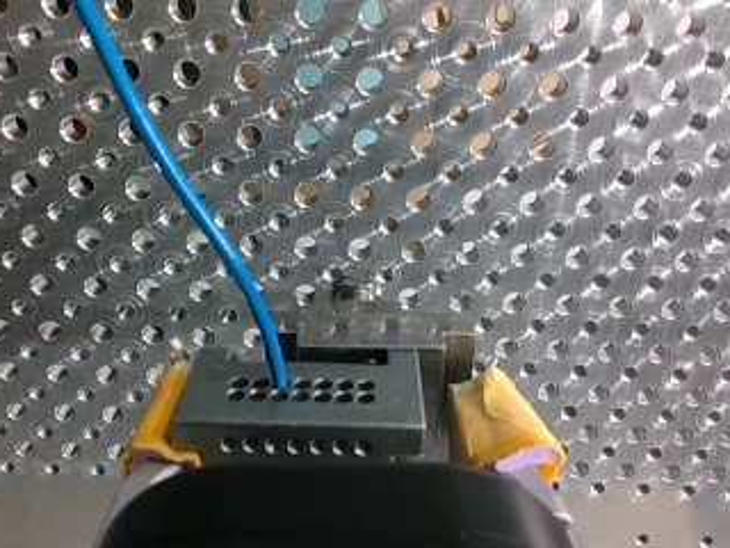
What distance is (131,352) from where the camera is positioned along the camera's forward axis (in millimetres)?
274

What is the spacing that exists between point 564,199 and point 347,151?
0.261 feet

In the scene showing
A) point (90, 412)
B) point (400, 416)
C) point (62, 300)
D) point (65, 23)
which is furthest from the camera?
point (90, 412)

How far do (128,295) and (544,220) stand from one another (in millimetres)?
159

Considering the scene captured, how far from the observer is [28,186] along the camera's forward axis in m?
0.242

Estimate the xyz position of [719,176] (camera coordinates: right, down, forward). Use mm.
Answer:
(124, -34, 249)

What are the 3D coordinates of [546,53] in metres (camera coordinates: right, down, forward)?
(0.059, -0.071, 0.229)

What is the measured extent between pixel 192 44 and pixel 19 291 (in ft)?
0.387

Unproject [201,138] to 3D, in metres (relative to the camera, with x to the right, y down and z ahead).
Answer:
(-0.057, -0.047, 0.237)

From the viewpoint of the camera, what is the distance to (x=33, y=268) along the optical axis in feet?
0.839

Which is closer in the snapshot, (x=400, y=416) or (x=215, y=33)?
(x=400, y=416)

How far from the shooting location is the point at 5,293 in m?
0.260

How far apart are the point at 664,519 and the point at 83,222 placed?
28.3 centimetres

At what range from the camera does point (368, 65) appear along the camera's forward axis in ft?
0.750

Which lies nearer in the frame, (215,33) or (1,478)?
(215,33)

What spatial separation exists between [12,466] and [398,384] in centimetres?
25.3

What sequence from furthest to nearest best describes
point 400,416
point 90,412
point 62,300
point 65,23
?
point 90,412 > point 62,300 > point 65,23 > point 400,416

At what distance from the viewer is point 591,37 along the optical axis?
22.8 centimetres

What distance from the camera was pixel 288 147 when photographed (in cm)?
23.9

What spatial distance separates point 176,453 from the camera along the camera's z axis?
11.1 cm

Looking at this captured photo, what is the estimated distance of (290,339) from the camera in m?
0.130

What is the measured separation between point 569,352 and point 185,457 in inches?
7.93
